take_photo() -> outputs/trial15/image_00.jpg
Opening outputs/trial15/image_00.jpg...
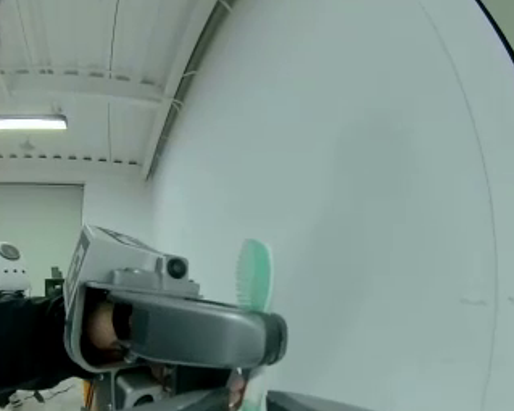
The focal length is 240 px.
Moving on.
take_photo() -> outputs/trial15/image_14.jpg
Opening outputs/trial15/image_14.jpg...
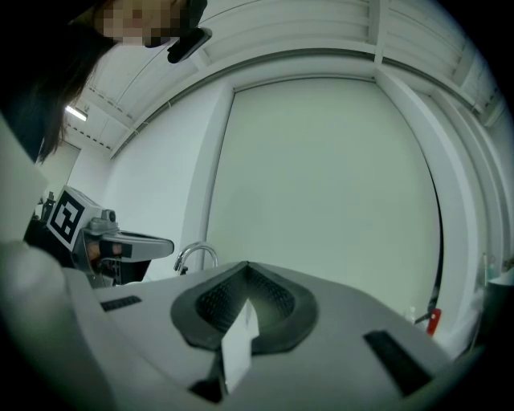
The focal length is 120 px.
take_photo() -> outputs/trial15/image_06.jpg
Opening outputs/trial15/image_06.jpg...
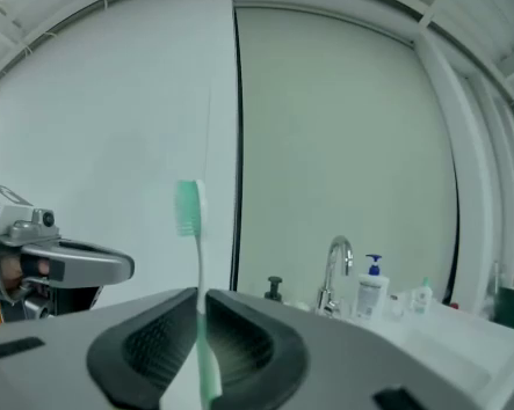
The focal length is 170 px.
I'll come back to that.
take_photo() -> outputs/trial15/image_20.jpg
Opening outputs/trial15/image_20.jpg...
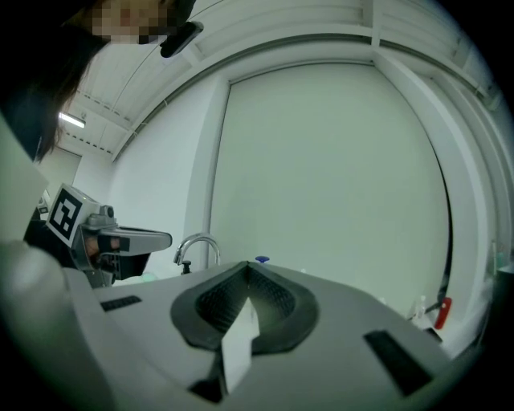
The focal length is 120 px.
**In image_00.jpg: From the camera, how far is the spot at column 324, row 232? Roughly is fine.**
56 cm

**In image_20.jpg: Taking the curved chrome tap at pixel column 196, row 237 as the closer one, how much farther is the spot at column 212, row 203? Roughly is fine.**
41 cm

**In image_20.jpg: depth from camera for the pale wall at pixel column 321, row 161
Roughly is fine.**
53 cm

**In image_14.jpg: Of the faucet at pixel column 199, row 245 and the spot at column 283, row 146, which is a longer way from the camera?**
the spot at column 283, row 146

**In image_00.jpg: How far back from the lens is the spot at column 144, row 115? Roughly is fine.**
267 cm

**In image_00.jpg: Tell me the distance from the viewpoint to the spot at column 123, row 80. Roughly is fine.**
208 cm

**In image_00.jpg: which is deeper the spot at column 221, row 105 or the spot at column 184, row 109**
the spot at column 184, row 109

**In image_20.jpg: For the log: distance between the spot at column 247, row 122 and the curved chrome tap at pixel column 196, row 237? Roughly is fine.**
80 cm

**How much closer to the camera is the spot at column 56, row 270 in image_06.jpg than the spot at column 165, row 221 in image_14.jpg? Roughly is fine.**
52 cm

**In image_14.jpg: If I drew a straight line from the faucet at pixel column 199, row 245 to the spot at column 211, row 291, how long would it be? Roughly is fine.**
28 cm

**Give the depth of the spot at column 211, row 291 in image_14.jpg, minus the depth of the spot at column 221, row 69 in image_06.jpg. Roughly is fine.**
-50 cm

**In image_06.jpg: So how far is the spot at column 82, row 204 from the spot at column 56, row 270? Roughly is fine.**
61 cm

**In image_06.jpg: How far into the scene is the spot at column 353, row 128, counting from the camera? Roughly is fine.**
81 cm

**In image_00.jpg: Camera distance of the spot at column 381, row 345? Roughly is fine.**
37 cm

